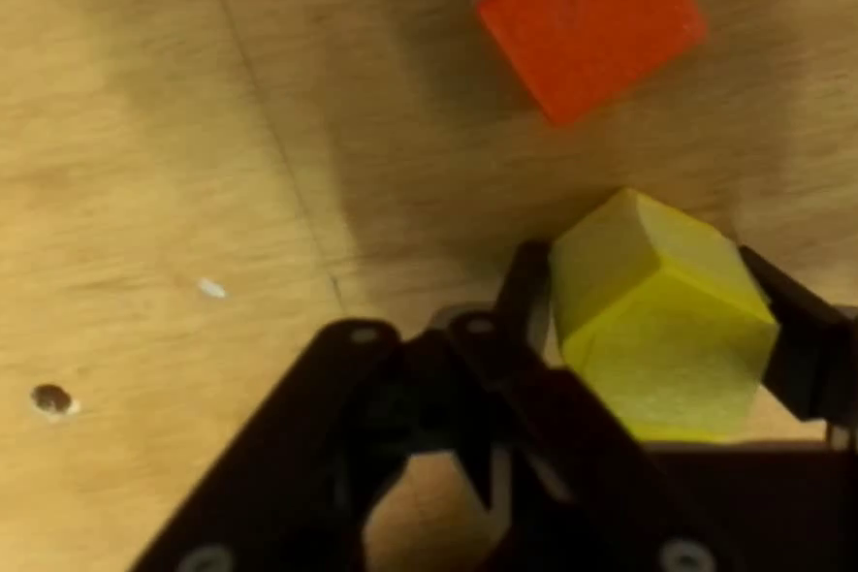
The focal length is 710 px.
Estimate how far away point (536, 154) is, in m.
0.153
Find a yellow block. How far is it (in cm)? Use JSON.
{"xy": [670, 344], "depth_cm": 12.8}
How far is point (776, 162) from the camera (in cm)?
15.5
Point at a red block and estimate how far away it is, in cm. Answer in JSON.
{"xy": [591, 15], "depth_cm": 12.3}
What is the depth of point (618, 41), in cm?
12.5
